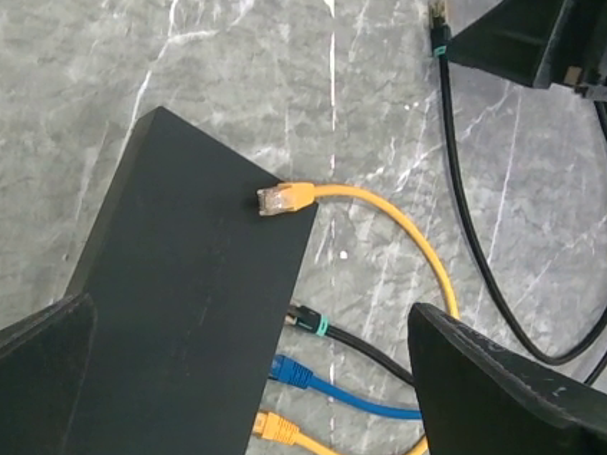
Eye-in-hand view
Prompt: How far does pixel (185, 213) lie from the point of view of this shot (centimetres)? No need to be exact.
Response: 25cm

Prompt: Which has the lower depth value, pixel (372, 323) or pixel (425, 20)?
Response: pixel (372, 323)

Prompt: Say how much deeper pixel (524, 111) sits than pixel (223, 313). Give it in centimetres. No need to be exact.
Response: 24cm

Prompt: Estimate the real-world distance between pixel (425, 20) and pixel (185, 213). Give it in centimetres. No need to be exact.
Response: 26cm

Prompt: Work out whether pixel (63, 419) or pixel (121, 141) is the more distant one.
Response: pixel (121, 141)

